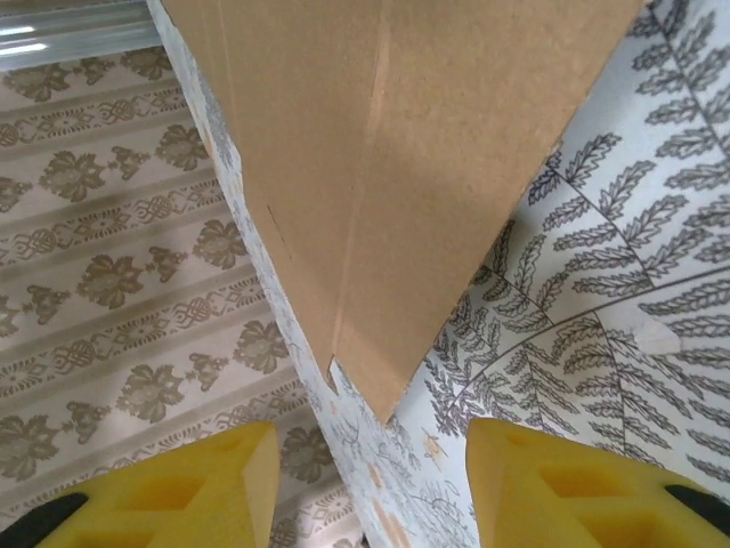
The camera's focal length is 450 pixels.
Range to the point at (164, 362) (mm)?
519
For this image, determine the depth of the point at (594, 248). Answer in mm.
72
how far apart the point at (39, 299) and the point at (164, 362)
Answer in mm.
156
What distance separates the point at (299, 212) from the camera (mm)?
181
Tell me how far into the scene the point at (39, 299) sits, measured from the camera. Answer in mm.
500
Of the point at (704, 373) and the point at (86, 316), which sits deeper in the scene?
point at (86, 316)
What's the depth to the point at (122, 106) (mm)?
577
